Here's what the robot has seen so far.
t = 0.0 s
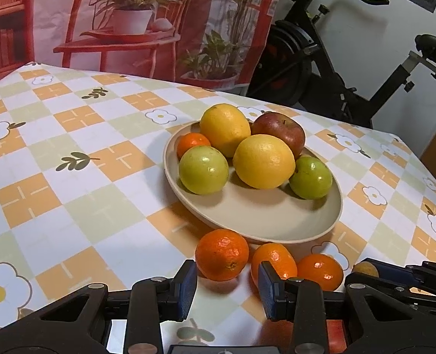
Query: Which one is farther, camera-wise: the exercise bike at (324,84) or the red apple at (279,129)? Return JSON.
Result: {"estimate": "exercise bike"}
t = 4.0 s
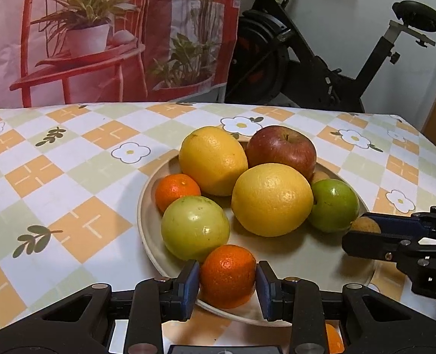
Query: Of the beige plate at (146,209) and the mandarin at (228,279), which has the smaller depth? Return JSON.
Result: {"estimate": "mandarin"}
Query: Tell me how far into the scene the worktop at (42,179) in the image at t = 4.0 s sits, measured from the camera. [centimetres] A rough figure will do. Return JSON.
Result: {"estimate_cm": 26}
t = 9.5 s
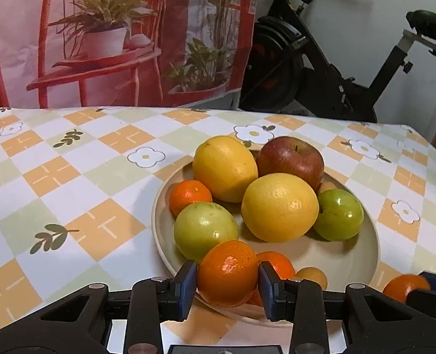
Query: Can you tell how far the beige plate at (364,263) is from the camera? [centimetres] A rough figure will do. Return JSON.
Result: {"estimate_cm": 21}
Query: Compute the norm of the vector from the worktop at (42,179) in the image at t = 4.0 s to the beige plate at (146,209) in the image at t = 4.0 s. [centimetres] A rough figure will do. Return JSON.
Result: {"estimate_cm": 14}
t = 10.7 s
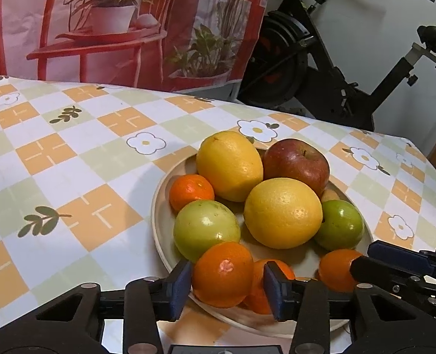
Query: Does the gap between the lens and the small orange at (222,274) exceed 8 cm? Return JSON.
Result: {"estimate": true}
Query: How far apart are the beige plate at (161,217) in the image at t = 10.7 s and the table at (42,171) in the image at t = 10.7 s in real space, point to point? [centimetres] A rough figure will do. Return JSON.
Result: {"estimate_cm": 14}
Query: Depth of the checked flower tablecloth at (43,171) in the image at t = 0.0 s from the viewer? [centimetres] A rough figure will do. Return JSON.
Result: {"estimate_cm": 25}
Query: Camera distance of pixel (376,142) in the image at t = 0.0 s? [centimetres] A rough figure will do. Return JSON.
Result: {"estimate_cm": 53}
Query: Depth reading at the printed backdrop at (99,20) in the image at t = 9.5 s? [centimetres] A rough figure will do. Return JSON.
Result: {"estimate_cm": 65}
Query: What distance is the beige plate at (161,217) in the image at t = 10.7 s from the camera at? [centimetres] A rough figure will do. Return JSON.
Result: {"estimate_cm": 21}
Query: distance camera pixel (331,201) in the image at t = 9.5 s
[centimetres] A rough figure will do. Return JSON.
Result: {"estimate_cm": 23}
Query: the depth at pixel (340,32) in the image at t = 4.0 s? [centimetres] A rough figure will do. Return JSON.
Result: {"estimate_cm": 120}
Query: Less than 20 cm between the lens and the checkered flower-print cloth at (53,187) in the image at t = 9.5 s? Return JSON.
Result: {"estimate": false}
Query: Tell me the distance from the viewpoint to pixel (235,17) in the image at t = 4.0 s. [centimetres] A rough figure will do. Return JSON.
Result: {"estimate_cm": 111}
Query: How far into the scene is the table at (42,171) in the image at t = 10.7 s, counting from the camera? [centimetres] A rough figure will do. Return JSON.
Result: {"estimate_cm": 24}
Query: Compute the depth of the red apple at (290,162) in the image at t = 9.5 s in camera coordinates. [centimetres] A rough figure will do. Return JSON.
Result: {"estimate_cm": 25}
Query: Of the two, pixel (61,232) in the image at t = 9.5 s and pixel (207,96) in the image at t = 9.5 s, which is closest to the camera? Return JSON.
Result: {"estimate": "pixel (61,232) in the image at t = 9.5 s"}
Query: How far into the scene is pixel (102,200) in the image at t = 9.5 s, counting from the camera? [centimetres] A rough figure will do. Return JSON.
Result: {"estimate_cm": 26}
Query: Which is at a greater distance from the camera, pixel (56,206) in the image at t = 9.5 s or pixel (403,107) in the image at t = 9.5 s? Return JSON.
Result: {"estimate": "pixel (403,107) in the image at t = 9.5 s"}
